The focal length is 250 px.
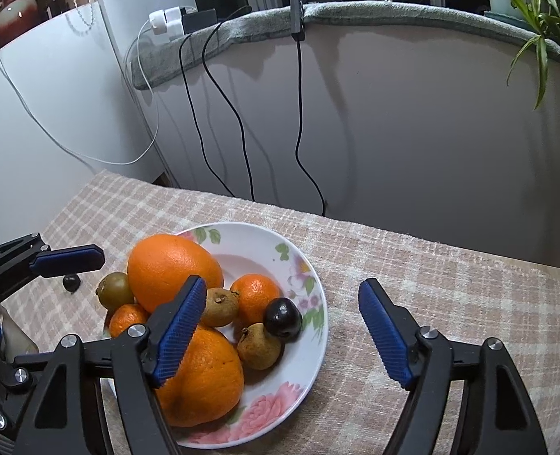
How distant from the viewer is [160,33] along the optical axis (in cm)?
33.4

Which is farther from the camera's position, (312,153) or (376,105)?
(312,153)

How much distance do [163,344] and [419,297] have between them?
0.579 ft

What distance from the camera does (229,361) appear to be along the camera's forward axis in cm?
12.3

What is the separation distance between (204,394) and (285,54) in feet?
1.241

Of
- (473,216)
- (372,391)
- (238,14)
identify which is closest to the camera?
(372,391)

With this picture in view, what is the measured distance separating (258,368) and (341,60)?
342mm

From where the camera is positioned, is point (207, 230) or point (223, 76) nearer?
point (207, 230)

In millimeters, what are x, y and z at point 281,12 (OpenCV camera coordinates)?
(1, -280, 241)

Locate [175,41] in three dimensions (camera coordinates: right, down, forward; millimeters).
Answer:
(-188, -328, 330)

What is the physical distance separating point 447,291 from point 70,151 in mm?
658

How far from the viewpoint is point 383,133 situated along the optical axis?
32.1cm

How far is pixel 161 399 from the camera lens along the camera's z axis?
0.309 feet

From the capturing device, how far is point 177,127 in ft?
1.670

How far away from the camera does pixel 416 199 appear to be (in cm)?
37.0

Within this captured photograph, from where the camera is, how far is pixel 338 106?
32.4cm

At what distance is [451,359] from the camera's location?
57 millimetres

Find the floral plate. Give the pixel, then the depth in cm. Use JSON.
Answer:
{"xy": [312, 350], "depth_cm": 13.5}
